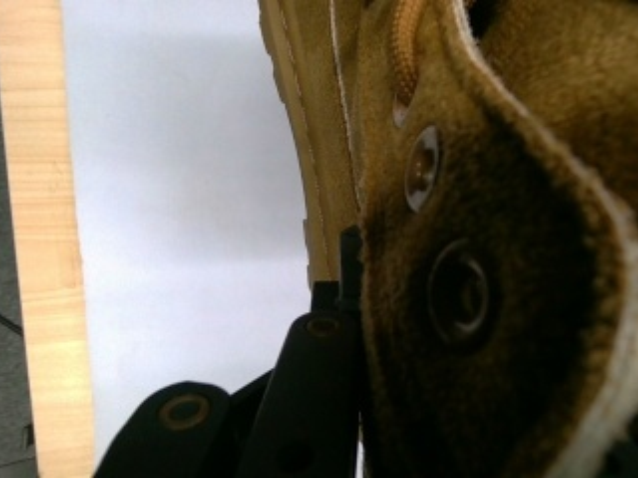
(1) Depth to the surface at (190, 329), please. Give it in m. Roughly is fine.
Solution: 0.32m
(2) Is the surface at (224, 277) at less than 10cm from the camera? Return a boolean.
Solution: false
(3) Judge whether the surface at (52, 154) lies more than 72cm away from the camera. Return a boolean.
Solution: false
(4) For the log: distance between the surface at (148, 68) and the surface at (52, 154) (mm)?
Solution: 90mm
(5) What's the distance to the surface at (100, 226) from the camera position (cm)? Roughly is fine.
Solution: 31cm
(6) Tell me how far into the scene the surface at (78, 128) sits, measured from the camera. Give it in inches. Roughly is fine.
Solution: 12in
